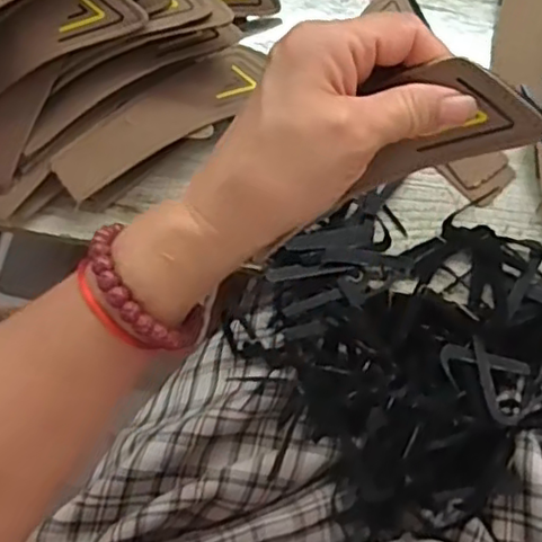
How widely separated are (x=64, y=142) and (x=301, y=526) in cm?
27.5

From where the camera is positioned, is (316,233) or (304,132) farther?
(316,233)

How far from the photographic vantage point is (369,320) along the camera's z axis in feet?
1.517

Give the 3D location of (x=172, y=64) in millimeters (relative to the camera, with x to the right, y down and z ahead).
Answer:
(-62, -133, 450)

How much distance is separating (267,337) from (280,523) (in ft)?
0.348

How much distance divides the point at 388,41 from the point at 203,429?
266 millimetres

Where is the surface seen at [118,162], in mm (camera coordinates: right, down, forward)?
(-96, -71, 460)

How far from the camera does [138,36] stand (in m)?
0.427

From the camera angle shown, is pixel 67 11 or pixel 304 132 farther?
pixel 67 11

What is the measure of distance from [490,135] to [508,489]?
248mm

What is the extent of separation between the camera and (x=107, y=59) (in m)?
0.441

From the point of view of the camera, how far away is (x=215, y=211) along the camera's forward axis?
26.5cm

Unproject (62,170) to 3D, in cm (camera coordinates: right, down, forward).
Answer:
(-13.1, -6.6, 46.2)

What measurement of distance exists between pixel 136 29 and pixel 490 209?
0.251 m

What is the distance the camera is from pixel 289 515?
44.2 centimetres

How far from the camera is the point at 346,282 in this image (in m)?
0.443

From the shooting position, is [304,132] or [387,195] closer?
[304,132]

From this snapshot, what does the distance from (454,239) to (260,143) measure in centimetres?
23.0

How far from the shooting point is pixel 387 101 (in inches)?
10.28

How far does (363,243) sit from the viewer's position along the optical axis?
446mm

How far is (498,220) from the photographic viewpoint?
1.485 feet
